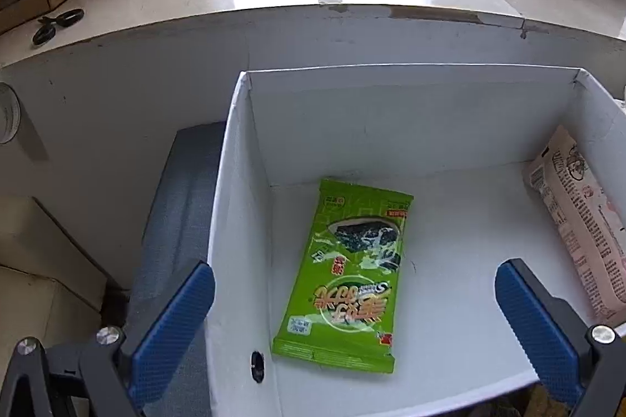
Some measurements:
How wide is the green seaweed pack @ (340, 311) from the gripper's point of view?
2.7 in
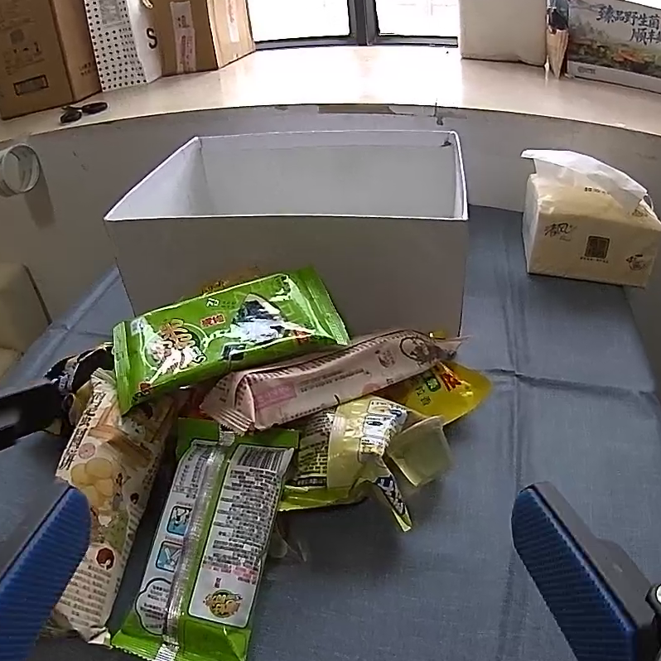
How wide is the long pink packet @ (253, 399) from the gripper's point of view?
1.3 in
